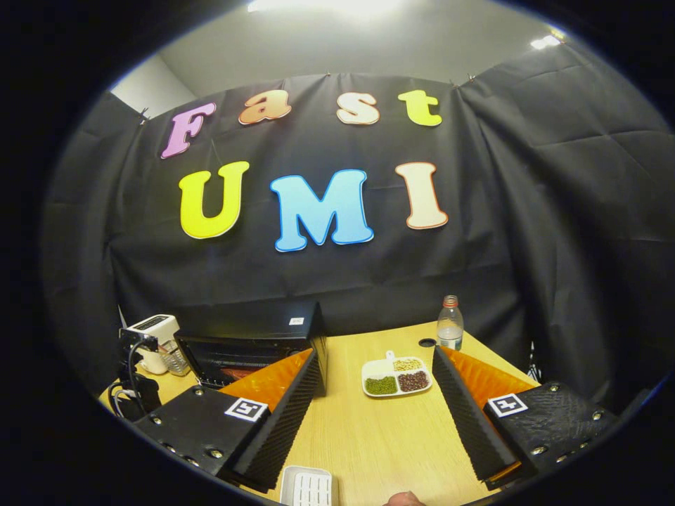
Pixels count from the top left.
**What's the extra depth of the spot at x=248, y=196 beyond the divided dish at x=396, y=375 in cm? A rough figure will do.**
33 cm behind.

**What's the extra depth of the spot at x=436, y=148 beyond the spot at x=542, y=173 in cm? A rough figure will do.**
24 cm behind.

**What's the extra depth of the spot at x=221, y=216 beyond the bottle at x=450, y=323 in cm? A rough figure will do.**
36 cm behind.

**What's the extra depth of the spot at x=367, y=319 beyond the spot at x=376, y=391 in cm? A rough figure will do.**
36 cm behind.

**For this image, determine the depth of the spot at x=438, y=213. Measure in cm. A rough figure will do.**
That's 73 cm.

